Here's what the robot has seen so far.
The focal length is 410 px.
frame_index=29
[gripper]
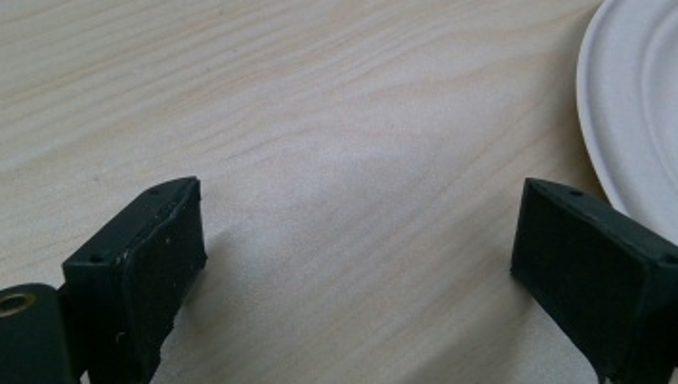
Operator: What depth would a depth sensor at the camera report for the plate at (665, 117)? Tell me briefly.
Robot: 130 mm.
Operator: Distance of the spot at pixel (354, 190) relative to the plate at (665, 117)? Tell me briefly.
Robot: My estimate is 101 mm.
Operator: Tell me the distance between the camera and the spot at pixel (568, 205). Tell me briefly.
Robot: The camera is 77 mm from the spot at pixel (568, 205).
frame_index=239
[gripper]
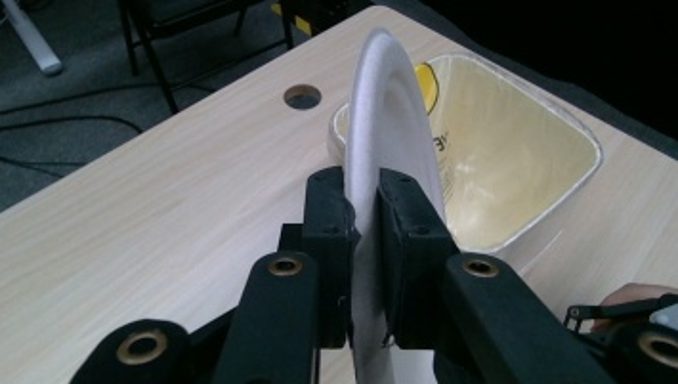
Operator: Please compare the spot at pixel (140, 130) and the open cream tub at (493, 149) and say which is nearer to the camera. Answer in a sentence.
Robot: The open cream tub at (493, 149) is closer to the camera.
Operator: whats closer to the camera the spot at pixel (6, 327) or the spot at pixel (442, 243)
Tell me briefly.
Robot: The spot at pixel (442, 243) sits closer.
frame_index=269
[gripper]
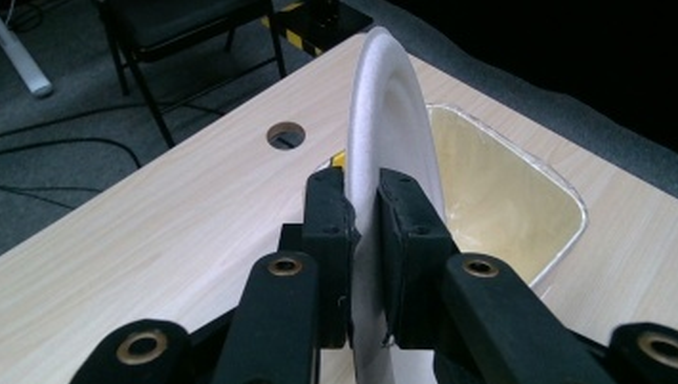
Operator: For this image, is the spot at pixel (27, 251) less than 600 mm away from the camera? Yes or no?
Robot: Yes.
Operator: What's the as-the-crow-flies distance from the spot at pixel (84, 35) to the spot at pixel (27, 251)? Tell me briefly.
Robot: Roughly 1708 mm in a straight line.
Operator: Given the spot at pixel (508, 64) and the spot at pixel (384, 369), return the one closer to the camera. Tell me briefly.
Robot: Closer: the spot at pixel (384, 369)
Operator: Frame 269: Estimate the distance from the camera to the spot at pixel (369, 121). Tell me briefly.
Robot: The camera is 105 mm from the spot at pixel (369, 121).
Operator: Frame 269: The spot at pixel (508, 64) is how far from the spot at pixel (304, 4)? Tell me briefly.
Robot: 957 mm
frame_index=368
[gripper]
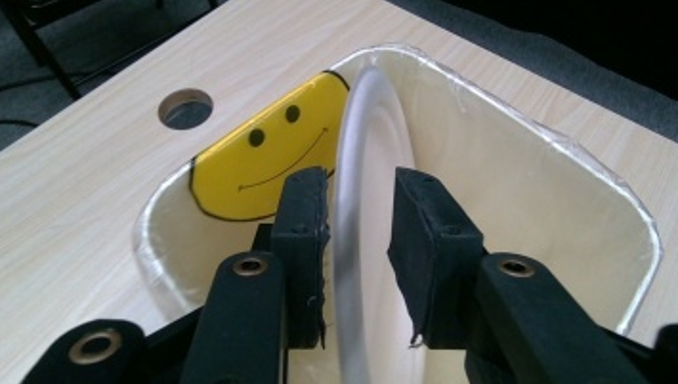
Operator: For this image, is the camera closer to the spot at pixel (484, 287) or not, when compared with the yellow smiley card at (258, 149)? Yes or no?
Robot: Yes.
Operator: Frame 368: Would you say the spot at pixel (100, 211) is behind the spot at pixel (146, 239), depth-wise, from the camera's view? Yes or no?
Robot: Yes.
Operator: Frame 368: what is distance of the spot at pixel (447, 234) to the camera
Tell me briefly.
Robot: 79 mm, roughly.
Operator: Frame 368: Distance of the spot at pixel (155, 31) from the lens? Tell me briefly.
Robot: Somewhere near 1375 mm.
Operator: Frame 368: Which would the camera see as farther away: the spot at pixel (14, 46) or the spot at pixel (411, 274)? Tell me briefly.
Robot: The spot at pixel (14, 46) lies farther out.
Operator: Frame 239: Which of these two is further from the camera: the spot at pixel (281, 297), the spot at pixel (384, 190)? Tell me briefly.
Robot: My answer is the spot at pixel (384, 190).
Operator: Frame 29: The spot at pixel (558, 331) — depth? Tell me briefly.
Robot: Roughly 98 mm.
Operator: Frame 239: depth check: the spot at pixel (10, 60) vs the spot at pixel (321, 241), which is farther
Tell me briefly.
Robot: I think the spot at pixel (10, 60).
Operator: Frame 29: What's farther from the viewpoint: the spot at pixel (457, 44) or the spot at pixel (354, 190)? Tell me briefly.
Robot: the spot at pixel (457, 44)
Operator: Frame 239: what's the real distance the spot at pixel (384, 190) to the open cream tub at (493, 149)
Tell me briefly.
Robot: About 331 mm, straight-line.
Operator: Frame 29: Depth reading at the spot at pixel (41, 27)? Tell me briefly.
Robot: It's roughly 139 mm from the lens.
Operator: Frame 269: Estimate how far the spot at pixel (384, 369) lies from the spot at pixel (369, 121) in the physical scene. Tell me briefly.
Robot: It's about 58 mm.
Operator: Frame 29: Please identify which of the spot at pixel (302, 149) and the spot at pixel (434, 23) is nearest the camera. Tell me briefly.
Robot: The spot at pixel (302, 149) is closer.
